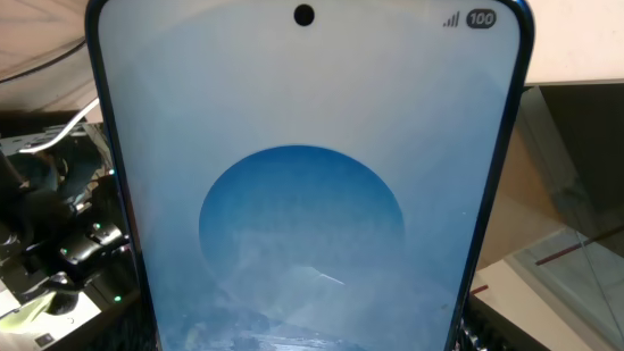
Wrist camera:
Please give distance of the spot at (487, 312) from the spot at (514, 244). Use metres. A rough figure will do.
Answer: 0.99
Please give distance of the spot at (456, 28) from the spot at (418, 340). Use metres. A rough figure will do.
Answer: 0.07
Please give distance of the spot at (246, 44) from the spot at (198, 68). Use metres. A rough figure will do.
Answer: 0.01
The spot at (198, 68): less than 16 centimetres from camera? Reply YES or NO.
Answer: YES.
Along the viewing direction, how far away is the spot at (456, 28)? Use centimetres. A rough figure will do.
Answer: 6
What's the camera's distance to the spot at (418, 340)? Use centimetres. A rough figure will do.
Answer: 9
